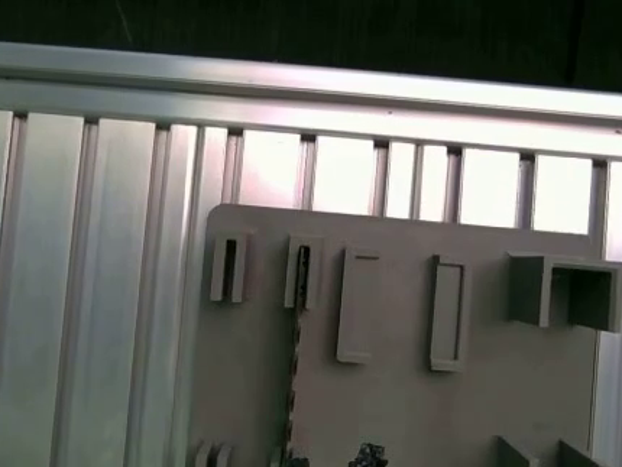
What's the depth to the spot at [36, 282]? Give it in inches.
11.8in
How far is the spot at [223, 367] to the spot at [307, 132]? Give it in inches.
5.2in
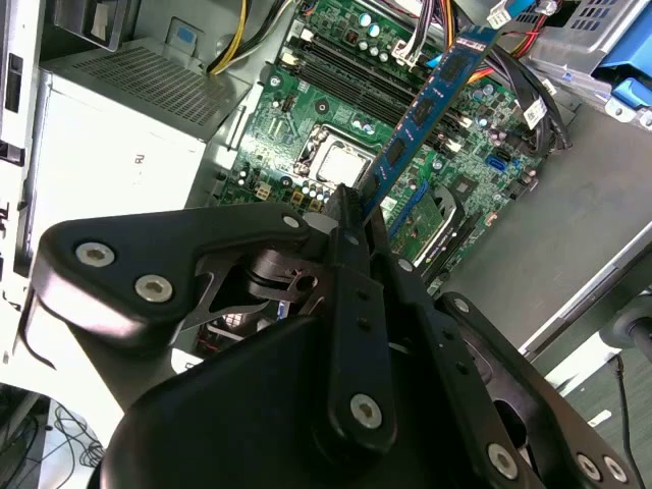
What's the depth to the spot at [413, 397]? Give it in inches.
3.3in
How far is the spot at [563, 212] to the spot at [349, 107]? Give it in inches.
7.4in
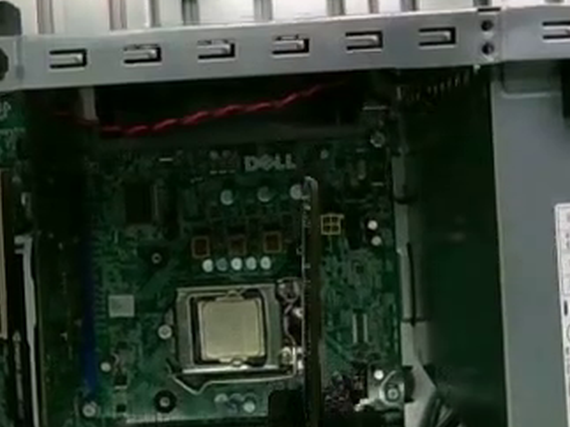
What's the depth to the spot at [339, 367]? Give it in inches.
14.7in
How far is the spot at [263, 304] to the spot at [519, 0]? Give it in inches.
8.3in
